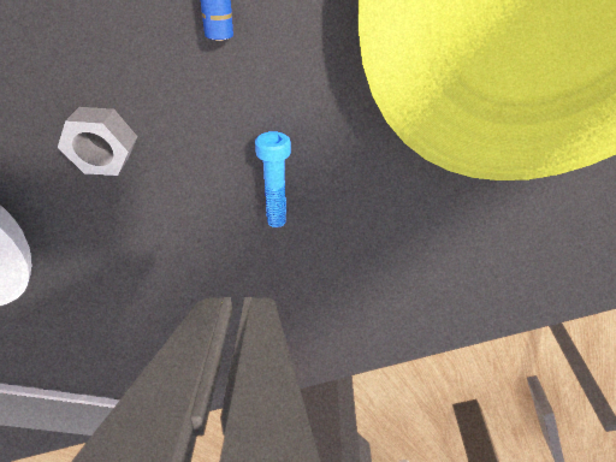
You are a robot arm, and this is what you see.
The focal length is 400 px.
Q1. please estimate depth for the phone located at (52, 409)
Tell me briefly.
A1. 35.2 cm or so.

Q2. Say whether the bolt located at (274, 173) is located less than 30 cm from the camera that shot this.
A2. Yes.

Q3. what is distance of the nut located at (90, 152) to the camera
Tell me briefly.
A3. Around 18.0 cm.

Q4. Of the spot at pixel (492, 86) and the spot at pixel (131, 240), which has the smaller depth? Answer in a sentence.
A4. I'd say the spot at pixel (492, 86).

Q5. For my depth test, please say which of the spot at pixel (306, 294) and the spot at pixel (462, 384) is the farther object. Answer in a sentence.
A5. The more distant is the spot at pixel (462, 384).

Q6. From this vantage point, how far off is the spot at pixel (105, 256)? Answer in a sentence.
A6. The depth is 23.4 cm.

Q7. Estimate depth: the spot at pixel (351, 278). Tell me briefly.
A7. 24.9 cm.

